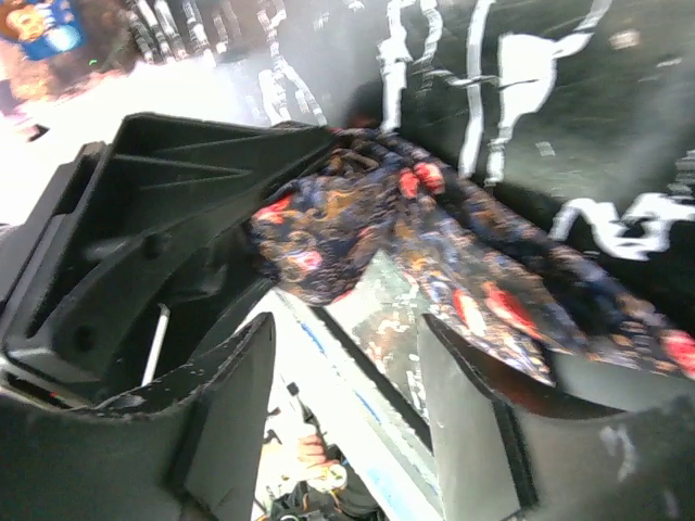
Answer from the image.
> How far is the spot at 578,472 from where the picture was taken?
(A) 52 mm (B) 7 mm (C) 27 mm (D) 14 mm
A
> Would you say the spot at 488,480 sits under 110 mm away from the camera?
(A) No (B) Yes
B
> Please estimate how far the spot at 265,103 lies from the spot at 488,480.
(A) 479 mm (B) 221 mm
B
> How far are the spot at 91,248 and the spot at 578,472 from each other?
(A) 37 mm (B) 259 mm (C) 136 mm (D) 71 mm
C
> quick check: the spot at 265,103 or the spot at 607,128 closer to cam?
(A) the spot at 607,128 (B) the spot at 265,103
A
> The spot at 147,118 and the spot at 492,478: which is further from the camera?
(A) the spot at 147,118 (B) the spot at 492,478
A
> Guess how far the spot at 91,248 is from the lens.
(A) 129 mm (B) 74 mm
A
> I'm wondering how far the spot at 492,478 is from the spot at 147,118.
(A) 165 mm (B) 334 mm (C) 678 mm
A
